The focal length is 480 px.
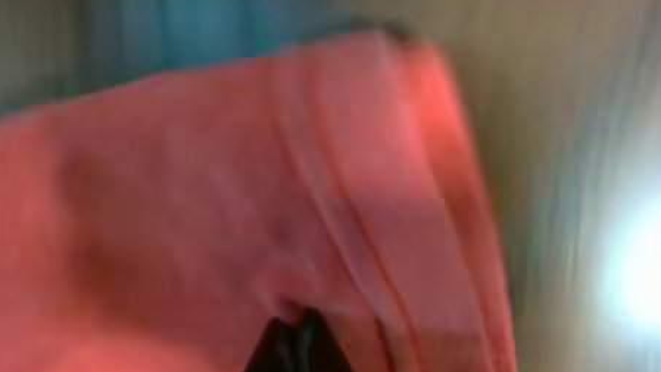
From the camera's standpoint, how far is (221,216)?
0.093 metres

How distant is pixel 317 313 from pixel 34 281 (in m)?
0.063

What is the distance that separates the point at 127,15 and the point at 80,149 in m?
0.029

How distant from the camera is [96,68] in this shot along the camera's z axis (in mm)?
91

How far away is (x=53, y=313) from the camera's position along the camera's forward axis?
0.104 metres

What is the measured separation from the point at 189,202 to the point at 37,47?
0.045 m

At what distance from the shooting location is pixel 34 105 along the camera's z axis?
0.315 ft

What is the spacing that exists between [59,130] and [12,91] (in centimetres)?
1.5

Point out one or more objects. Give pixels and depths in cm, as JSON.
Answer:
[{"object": "hemmed cloth", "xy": [200, 210], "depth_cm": 9.3}]

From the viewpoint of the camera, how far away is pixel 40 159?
9.6cm

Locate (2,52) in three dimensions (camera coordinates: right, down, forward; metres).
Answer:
(-0.069, -0.028, 0.095)

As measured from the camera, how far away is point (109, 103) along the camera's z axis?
92mm

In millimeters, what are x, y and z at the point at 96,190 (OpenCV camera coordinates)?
(-48, 1, 95)

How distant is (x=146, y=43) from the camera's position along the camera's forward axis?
0.289 feet

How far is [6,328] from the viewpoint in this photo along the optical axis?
4.13 inches
